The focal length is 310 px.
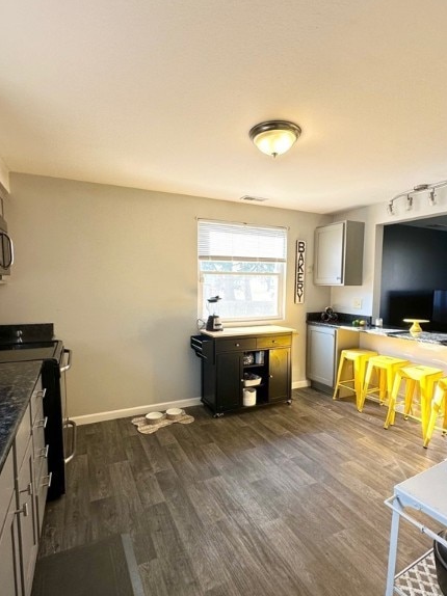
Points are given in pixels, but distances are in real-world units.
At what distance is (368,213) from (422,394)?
2297mm

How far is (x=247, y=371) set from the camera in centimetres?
371

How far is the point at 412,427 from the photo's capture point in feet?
10.4

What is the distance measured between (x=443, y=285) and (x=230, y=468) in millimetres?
4878

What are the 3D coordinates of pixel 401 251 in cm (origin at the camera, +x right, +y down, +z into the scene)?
(260, -66, 449)

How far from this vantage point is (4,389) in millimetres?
1522

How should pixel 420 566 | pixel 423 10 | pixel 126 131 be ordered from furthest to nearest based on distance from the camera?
pixel 126 131 > pixel 420 566 > pixel 423 10

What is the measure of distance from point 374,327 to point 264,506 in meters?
2.68

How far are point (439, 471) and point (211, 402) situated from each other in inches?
102

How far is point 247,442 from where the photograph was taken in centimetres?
287

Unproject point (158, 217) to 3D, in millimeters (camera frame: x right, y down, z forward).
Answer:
(-702, -871, 3507)

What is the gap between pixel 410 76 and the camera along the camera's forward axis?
1.54m

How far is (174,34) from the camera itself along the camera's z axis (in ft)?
4.41

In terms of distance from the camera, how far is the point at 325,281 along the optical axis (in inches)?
166

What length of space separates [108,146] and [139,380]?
2.29 metres

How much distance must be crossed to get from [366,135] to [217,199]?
1.93m

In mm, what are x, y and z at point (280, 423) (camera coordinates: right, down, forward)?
(617, 1357, 3282)

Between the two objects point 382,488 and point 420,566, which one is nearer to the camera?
point 420,566

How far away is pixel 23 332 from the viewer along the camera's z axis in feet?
9.40

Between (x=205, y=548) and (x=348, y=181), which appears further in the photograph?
(x=348, y=181)

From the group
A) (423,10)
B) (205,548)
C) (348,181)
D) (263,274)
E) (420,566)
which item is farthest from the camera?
(263,274)

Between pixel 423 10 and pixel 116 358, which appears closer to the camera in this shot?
pixel 423 10

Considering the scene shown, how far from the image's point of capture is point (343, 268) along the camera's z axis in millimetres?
3934
